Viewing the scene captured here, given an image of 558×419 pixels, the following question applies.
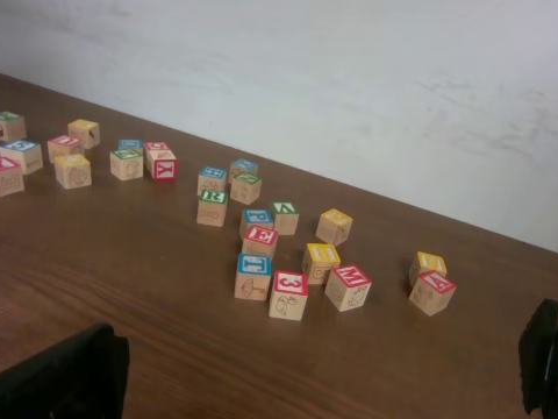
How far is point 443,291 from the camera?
36.7 cm

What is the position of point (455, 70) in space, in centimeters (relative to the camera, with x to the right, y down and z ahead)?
(24.6, -19.4, 50.7)

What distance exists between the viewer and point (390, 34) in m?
0.518

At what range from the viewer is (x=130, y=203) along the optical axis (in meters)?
0.463

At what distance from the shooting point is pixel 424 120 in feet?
1.794

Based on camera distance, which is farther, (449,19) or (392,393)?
(449,19)

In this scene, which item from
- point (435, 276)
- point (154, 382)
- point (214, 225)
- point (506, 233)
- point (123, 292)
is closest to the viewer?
point (154, 382)

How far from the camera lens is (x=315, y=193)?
1.899ft

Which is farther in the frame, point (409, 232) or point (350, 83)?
point (350, 83)

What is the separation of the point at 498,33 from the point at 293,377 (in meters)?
0.492

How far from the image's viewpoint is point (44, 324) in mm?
297

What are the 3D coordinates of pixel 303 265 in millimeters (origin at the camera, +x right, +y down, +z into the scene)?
(27, 60, 399)

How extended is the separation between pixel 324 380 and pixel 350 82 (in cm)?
43.0

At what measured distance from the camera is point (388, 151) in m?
0.585

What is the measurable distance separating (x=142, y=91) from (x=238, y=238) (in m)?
0.409

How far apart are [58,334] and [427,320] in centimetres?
32.5

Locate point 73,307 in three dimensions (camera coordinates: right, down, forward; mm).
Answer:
(-164, 79, 315)

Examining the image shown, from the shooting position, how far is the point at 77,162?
1.527 ft

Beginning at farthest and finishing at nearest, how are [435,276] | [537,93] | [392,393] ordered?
[537,93] → [435,276] → [392,393]

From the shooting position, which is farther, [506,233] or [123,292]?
[506,233]

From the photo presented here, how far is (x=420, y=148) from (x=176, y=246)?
0.386 metres

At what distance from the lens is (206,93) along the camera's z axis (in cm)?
65.5

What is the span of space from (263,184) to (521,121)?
14.98 inches
